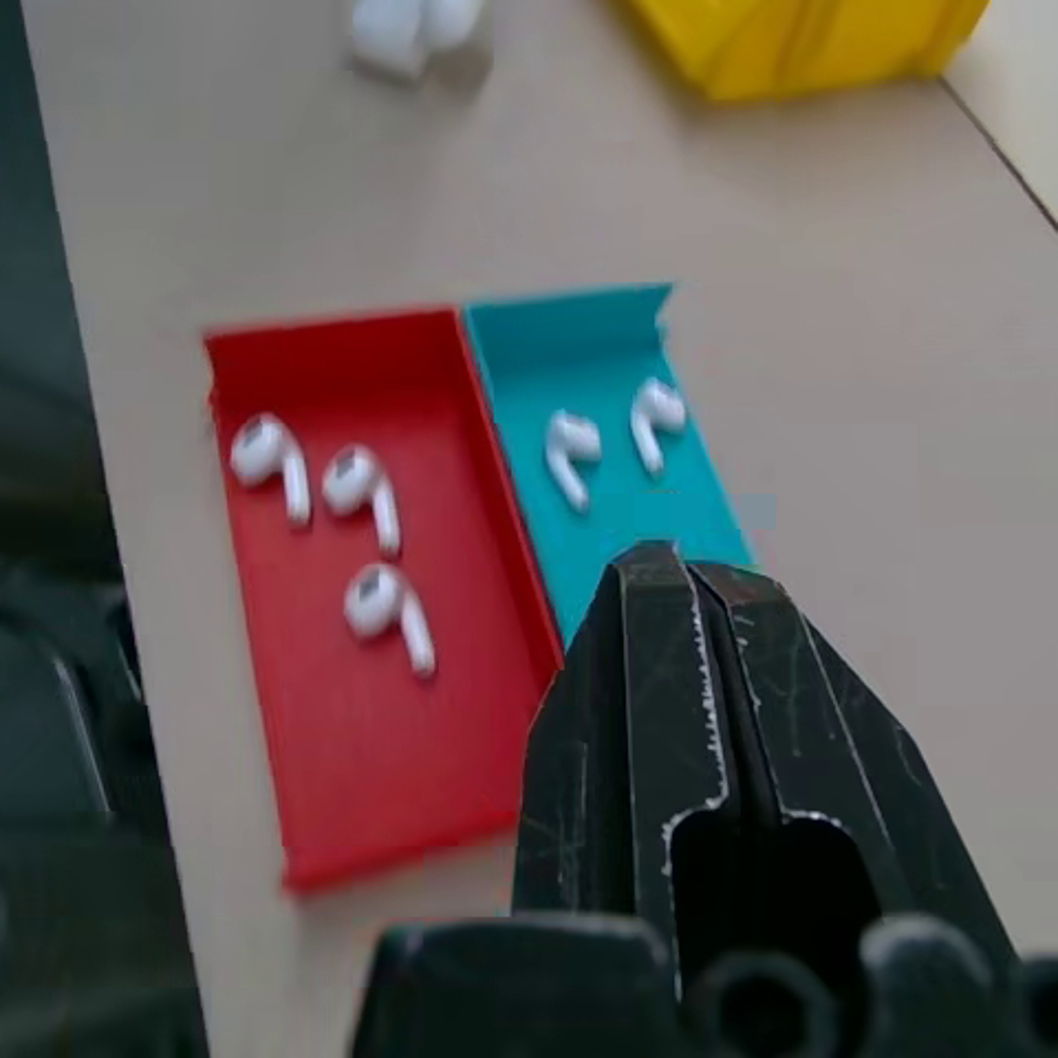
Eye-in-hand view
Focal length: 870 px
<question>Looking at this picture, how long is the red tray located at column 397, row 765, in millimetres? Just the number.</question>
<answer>146</answer>
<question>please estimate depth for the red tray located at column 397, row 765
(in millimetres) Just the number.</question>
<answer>217</answer>
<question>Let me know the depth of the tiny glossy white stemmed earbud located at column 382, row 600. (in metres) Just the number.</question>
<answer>0.228</answer>
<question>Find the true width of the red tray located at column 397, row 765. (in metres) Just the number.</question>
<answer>0.078</answer>
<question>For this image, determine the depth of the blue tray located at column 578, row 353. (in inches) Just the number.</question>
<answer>11.5</answer>
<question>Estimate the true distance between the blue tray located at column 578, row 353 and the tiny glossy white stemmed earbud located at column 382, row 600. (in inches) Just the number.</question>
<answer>4.4</answer>
